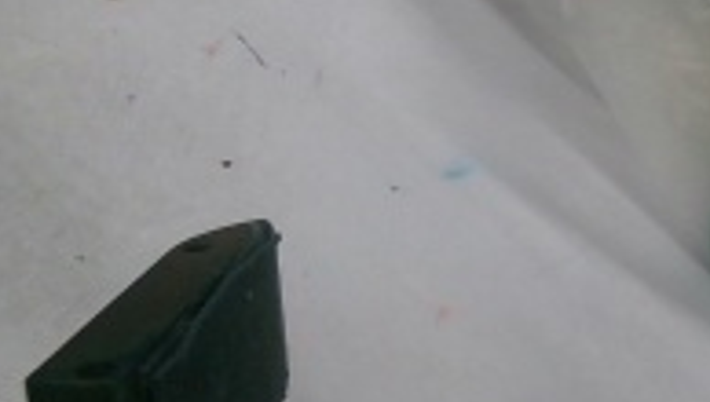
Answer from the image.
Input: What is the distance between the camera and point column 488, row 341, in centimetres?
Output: approx. 20 centimetres
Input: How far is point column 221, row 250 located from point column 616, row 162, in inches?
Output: approx. 8 inches
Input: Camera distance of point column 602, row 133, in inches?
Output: approx. 11 inches
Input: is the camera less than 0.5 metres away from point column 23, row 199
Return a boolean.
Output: true
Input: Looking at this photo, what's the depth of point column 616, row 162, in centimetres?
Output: approx. 26 centimetres
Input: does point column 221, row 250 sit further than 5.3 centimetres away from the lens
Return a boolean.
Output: true
